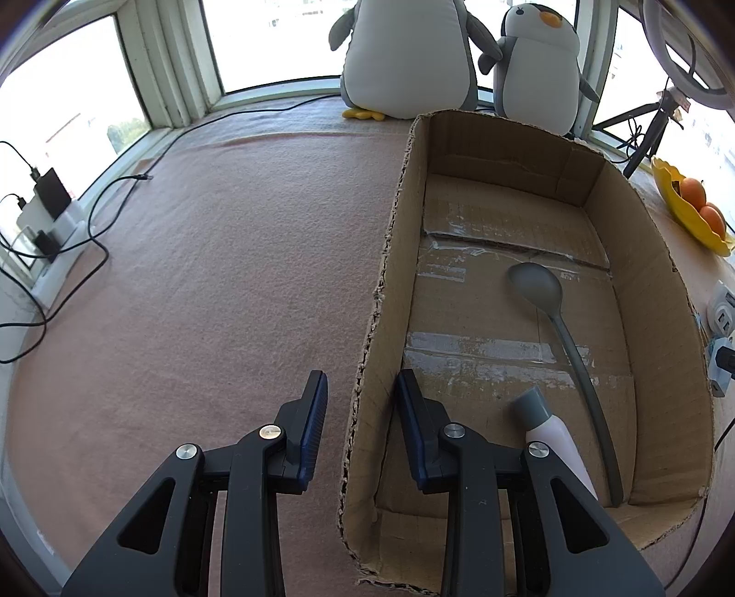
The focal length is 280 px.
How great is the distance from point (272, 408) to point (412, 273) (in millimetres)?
102

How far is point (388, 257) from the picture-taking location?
0.096 metres

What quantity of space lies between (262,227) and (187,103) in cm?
45.1

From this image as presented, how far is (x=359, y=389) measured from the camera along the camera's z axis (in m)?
0.073

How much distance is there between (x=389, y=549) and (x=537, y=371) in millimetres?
114

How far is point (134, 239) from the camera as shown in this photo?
0.694 ft

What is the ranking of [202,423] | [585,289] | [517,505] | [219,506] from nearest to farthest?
1. [517,505]
2. [219,506]
3. [202,423]
4. [585,289]

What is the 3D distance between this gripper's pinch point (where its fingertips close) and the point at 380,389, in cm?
3.9

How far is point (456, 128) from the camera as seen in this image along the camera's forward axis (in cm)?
18.2

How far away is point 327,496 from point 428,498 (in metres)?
0.045

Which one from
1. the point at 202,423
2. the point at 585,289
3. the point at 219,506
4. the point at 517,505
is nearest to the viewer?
the point at 517,505

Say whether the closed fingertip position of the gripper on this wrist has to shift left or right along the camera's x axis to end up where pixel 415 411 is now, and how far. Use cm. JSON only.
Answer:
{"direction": "right", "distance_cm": 1.8}

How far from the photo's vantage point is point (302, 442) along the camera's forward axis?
75 millimetres

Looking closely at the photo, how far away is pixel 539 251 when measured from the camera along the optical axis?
16.9 cm

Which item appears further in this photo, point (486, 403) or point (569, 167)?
point (569, 167)

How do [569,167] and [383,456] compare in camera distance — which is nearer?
[383,456]

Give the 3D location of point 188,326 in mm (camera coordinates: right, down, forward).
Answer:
(-112, 13, 157)

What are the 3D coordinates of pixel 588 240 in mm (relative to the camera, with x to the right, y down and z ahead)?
(184, -55, 173)

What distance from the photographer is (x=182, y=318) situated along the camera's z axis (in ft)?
0.526

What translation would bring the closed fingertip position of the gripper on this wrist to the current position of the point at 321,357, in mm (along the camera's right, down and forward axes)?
(-21, -9, 13)

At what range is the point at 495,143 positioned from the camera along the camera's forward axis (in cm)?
18.2

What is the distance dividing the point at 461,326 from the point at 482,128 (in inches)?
6.24

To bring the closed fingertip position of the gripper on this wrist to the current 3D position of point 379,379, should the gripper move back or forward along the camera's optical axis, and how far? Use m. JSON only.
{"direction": "back", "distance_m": 0.040}

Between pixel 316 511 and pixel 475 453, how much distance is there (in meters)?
0.082

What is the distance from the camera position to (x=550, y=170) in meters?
0.181

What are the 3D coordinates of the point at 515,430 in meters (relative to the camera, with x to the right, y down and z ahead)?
(0.072, 0.059, 0.112)

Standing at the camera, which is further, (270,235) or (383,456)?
(270,235)
